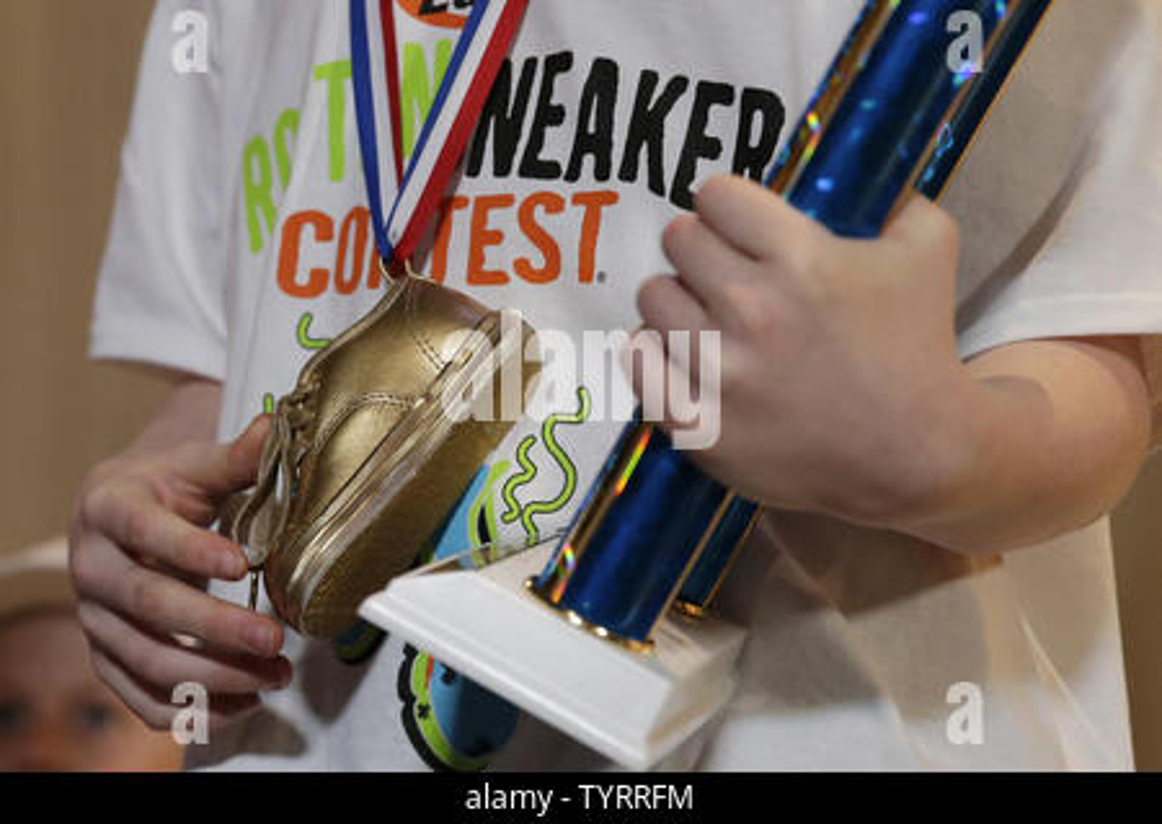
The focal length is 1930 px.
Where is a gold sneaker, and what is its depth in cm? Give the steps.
Location: (378, 448)
Edges: (272, 603), (481, 306)
Apparent size = √((481 - 272)² + (603 - 306)²) = 363 px
Real size ≈ 11.4 cm
Depth = focal length × real size / apparent size = 1930 × 11.4 / 363 = 60.6 cm
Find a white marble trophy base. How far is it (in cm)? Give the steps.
Location: (566, 657)
Edges: (375, 595), (716, 709)
Apparent size = √((716 - 375)² + (709 - 595)²) = 360 px
Real size ≈ 9.8 cm
Depth = focal length × real size / apparent size = 1930 × 9.8 / 360 = 52.5 cm
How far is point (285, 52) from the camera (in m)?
0.732
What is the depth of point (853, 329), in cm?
50.3
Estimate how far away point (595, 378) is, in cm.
62.8
